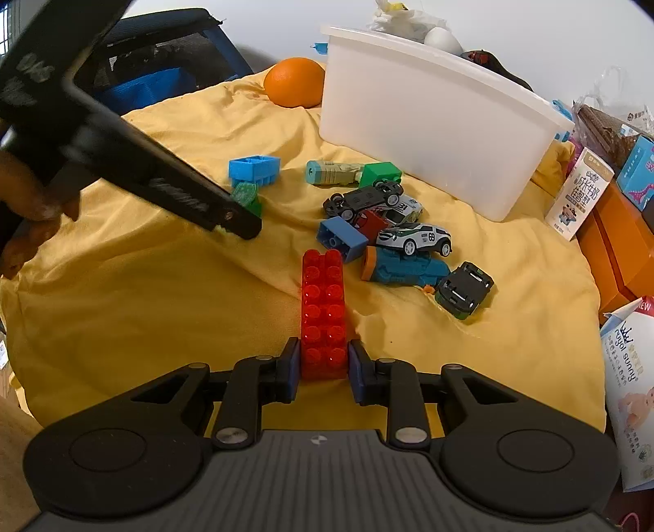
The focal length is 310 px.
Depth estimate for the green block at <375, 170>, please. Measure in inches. 9.7 in.
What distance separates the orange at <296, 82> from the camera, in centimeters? 35.9 cm.
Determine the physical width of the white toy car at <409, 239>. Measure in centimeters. 2.2 cm.
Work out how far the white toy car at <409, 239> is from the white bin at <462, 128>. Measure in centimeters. 14.2 cm.
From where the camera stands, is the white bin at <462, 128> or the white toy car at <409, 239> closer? The white toy car.
